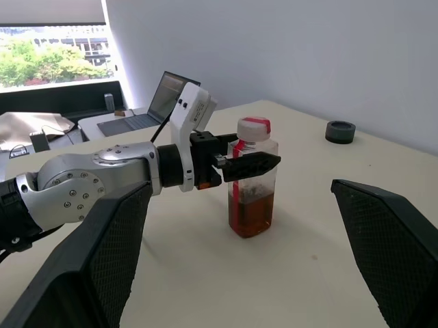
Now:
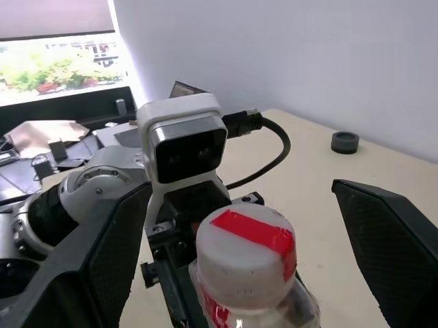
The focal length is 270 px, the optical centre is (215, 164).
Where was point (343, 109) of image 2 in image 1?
[338, 100]
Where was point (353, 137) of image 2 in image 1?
[349, 126]
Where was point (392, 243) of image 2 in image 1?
on the gripper
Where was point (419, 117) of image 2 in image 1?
[418, 106]
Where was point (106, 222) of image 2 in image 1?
on the gripper
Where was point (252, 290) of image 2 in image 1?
moved
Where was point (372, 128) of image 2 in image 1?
[368, 119]
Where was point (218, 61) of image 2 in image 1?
[210, 52]
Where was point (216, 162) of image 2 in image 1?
moved
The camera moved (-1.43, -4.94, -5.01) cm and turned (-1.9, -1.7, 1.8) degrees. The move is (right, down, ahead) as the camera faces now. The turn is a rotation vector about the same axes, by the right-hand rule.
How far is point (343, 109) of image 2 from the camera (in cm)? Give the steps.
In image 1: (338, 100)
Lens distortion: small
Without the rotation = (338, 100) rotated by (1.9, 1.7, -1.8) degrees = (347, 85)
Parallax in y = 85 − 109 = -24 px
Pixels from centre = 85 − 164 = -79 px
Depth = (focal length × move down − pixels from centre × move ahead) ÷ parallax = (270 × (-4.94) − (-79) × (-5.01)) ÷ (-24) = (-1333.8 − 395.79) ÷ (-24) = -1729.59 ÷ (-24) = 72.1 cm
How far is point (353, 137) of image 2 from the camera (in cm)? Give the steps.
In image 1: (349, 126)
Lens distortion: small
Without the rotation = (349, 126) rotated by (1.9, 1.7, -1.8) degrees = (358, 112)
Parallax in y = 112 − 137 = -25 px
Pixels from centre = 112 − 164 = -52 px
Depth = (focal length × move down − pixels from centre × move ahead) ÷ parallax = (270 × (-4.94) − (-52) × (-5.01)) ÷ (-25) = (-1333.8 − 260.52) ÷ (-25) = -1594.32 ÷ (-25) = 63.8 cm
